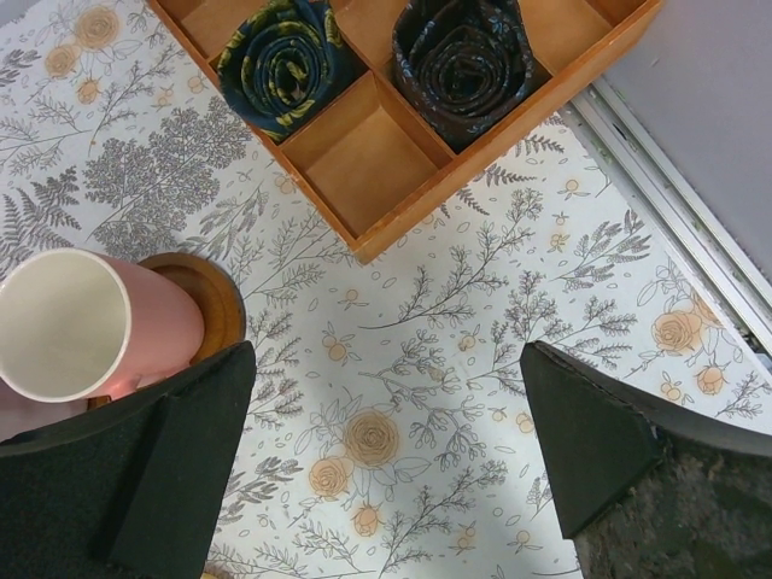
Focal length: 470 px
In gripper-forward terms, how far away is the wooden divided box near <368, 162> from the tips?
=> 8.7 inches
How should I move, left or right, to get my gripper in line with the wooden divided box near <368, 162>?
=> Left
